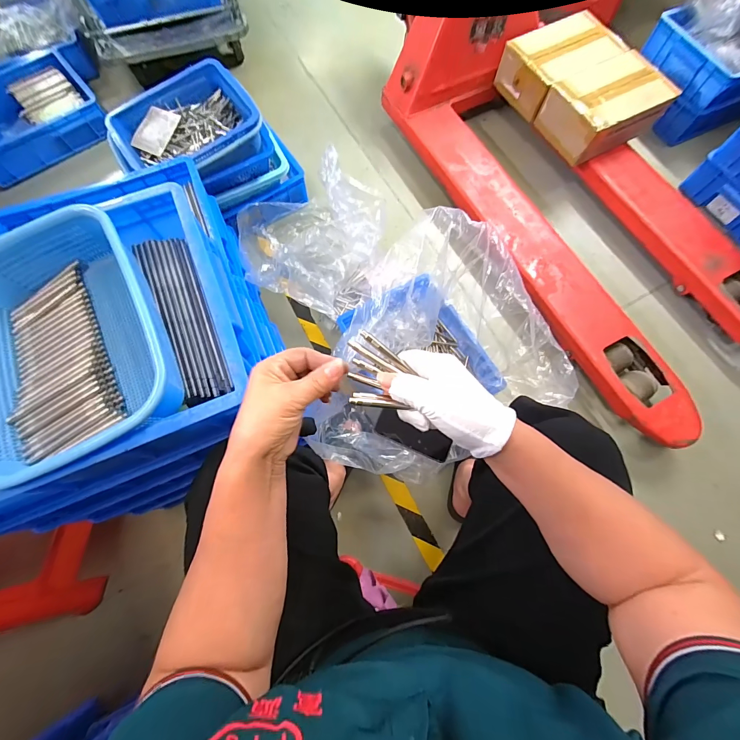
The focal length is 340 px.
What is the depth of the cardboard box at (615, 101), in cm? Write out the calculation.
Edge pixels: (542, 136), (663, 75)
Physical size ≈ 37.7 cm
Apparent size = √((663 − 542)² + (136 − 75)²) = 136 px
Depth = focal length × physical size ÷ apparent size = 340 × 37.7 ÷ 136 = 94.3 cm
